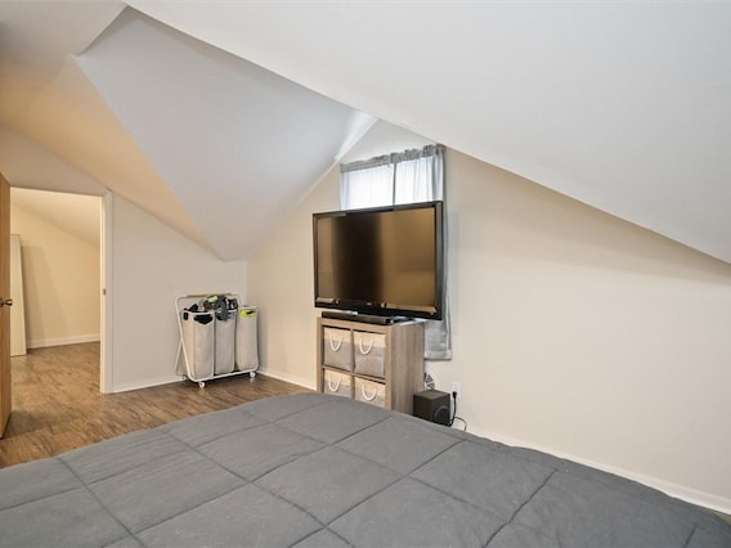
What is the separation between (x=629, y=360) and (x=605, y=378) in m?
0.18

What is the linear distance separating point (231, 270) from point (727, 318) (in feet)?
15.0

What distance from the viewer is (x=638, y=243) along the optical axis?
93.7 inches

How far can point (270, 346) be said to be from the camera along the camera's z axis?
193 inches

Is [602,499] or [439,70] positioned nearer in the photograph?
[602,499]

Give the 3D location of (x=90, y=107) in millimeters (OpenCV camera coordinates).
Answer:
(-1792, -1090, 2893)

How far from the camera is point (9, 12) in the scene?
6.77 feet

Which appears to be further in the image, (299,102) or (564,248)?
(299,102)

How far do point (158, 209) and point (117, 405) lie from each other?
182 cm

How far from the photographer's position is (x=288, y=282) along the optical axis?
15.1 ft

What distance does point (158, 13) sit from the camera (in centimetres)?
199

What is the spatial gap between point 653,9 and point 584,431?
2323mm

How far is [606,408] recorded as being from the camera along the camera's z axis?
2.51m

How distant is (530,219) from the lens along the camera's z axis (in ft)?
9.15

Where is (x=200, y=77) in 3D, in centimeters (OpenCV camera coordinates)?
(-106, -126, 281)

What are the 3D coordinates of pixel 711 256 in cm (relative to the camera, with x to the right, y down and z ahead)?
(176, -9, 214)

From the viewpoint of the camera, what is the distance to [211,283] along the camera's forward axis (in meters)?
5.00

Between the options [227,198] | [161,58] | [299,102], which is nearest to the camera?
[161,58]

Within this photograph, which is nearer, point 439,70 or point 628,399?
point 439,70

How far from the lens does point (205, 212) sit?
404 cm

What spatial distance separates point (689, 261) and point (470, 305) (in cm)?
133

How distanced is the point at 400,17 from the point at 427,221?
1.65 m

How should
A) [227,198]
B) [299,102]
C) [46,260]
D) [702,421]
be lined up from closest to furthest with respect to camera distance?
[702,421]
[299,102]
[227,198]
[46,260]
